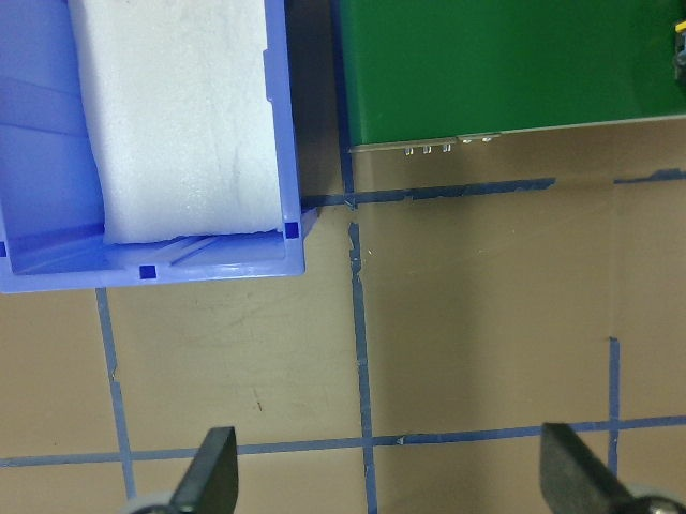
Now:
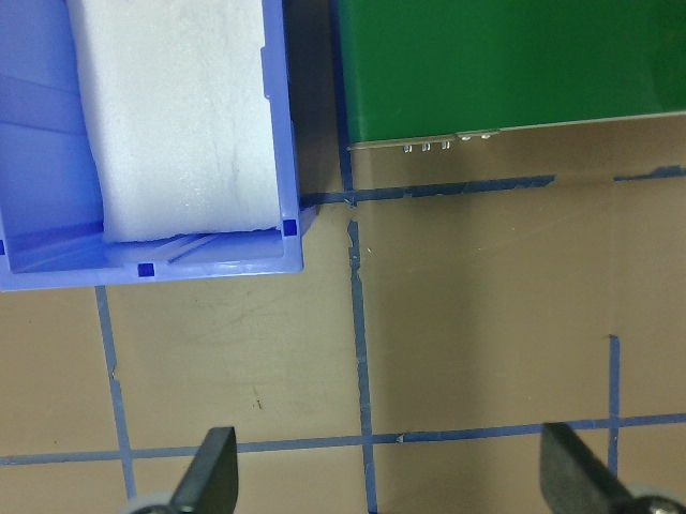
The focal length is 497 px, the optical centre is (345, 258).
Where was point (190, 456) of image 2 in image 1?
[190, 458]
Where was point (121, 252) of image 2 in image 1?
[122, 254]
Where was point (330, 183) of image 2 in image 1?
[331, 185]
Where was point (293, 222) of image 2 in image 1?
[295, 224]
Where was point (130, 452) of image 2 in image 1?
[130, 454]
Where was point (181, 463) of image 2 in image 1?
[181, 464]
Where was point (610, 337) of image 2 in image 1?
[610, 340]
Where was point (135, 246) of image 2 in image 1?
[136, 248]
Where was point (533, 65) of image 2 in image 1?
[534, 68]
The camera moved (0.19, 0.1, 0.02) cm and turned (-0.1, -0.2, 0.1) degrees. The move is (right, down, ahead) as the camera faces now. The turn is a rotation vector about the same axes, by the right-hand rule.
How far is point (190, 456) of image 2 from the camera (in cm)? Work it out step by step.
Same point in image 1: (190, 458)
Lens distortion: small
Without the rotation = (190, 458) rotated by (0.1, 0.2, -0.1) degrees = (192, 457)
Shift in x = 192 - 190 = 2 px, too small to triangulate
Depth: about 49.9 cm
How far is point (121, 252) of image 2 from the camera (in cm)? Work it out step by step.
Same point in image 1: (122, 254)
Lens distortion: small
Without the rotation = (122, 254) rotated by (0.1, 0.2, -0.1) degrees = (124, 254)
Shift in x = 124 - 121 = 3 px, too small to triangulate
Depth: about 38.9 cm
